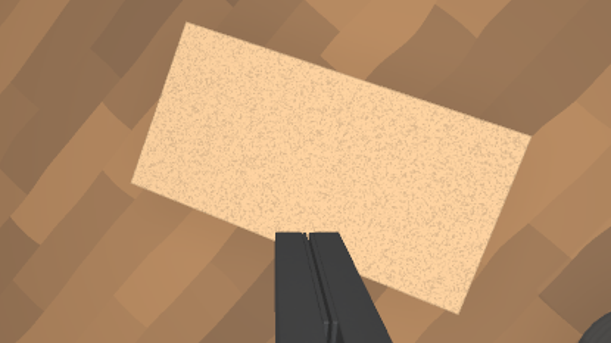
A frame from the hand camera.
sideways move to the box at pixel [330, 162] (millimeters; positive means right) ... +28
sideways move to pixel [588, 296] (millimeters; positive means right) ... +177
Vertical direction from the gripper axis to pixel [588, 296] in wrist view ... down
